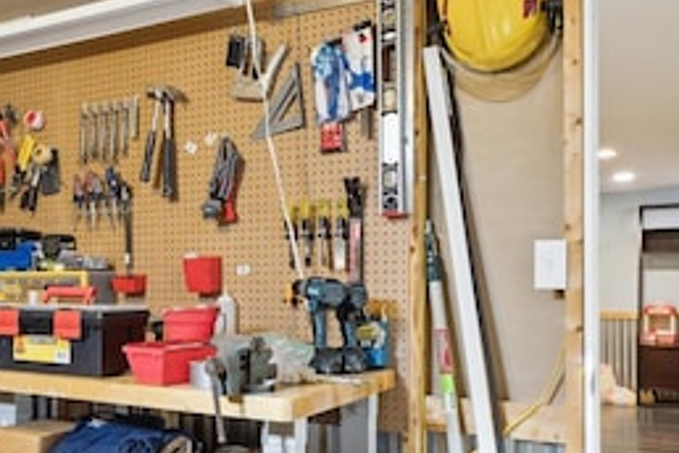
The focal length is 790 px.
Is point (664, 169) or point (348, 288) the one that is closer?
point (348, 288)

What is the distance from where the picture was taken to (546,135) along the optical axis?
231 centimetres

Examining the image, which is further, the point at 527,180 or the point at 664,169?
the point at 664,169

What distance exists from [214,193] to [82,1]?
90 cm

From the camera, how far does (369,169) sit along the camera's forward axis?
2428 millimetres

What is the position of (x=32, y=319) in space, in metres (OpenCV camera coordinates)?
(-0.85, 0.26, 2.06)

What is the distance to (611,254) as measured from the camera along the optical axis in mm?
9931

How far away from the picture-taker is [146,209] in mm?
2734

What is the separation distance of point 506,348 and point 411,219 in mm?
457

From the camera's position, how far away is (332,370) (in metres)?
2.12

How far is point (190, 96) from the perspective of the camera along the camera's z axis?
2.68m

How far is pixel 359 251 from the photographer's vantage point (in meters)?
2.40

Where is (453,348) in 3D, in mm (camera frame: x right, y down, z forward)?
(318, 362, 2346)

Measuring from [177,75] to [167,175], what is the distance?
347 millimetres

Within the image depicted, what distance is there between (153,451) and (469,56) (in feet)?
4.62

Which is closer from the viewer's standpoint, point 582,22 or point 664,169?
point 582,22

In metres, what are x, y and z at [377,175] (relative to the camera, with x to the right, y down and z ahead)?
(0.10, -0.15, 2.41)

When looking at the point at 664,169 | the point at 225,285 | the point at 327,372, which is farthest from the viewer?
the point at 664,169

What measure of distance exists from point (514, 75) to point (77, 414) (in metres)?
1.88

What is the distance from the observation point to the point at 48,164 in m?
2.91

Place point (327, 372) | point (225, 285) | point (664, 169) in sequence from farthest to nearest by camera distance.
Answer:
point (664, 169) > point (225, 285) > point (327, 372)

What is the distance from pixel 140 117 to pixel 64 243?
53 centimetres

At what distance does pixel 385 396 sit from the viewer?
7.80ft
